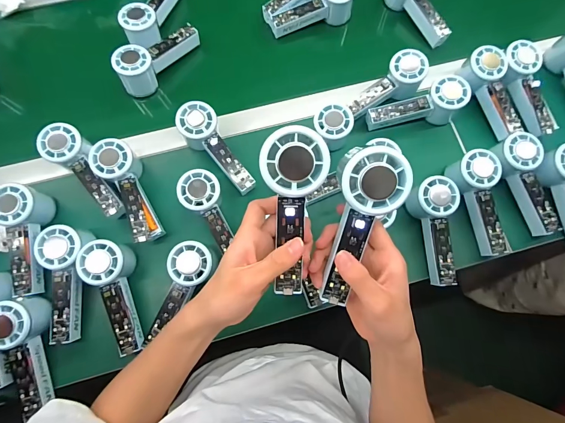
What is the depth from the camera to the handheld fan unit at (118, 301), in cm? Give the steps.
Edge pixels: (87, 243), (141, 349)
Physical span across the view ~ 15.8 cm
Span in the image = sqrt((141 - 87)**2 + (349 - 243)**2) = 119 px
Focal length ~ 330 px
Distance = focal length * physical span / span in the image = 330 * 15.8 / 119 = 43.8 cm
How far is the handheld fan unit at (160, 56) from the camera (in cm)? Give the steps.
Edge pixels: (113, 69), (200, 40)
Physical span across the view ~ 15.0 cm
Span in the image = sqrt((200 - 113)**2 + (69 - 40)**2) = 92 px
Distance = focal length * physical span / span in the image = 330 * 15.0 / 92 = 53.8 cm
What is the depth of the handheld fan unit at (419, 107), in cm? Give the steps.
Edge pixels: (368, 130), (470, 85)
Physical span across the view ~ 17.4 cm
Span in the image = sqrt((470 - 368)**2 + (130 - 85)**2) = 111 px
Distance = focal length * physical span / span in the image = 330 * 17.4 / 111 = 51.7 cm
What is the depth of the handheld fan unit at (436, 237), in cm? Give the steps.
Edge pixels: (436, 175), (432, 285)
Physical span across the view ~ 15.7 cm
Span in the image = sqrt((436 - 432)**2 + (285 - 175)**2) = 110 px
Distance = focal length * physical span / span in the image = 330 * 15.7 / 110 = 47.1 cm
